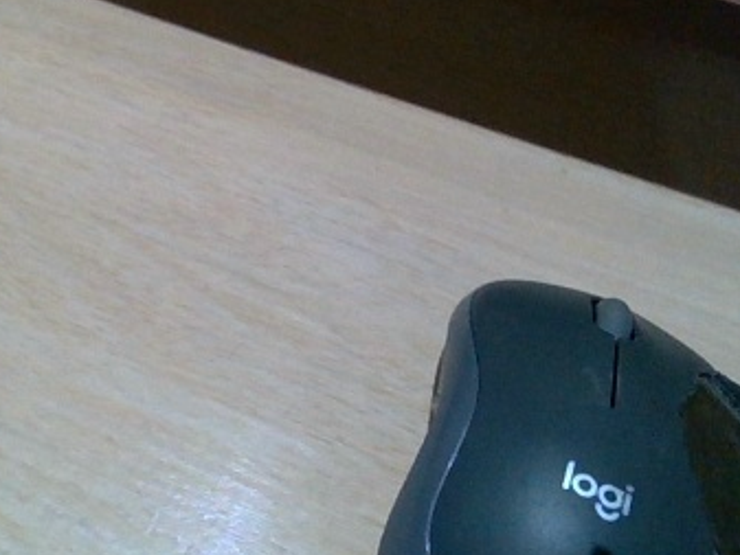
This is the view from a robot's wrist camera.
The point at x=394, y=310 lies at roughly 0.213 meters from the camera.
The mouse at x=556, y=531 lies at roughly 0.147 meters from the camera.
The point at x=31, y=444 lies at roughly 0.174 meters from the camera.
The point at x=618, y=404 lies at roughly 0.166 meters from the camera.
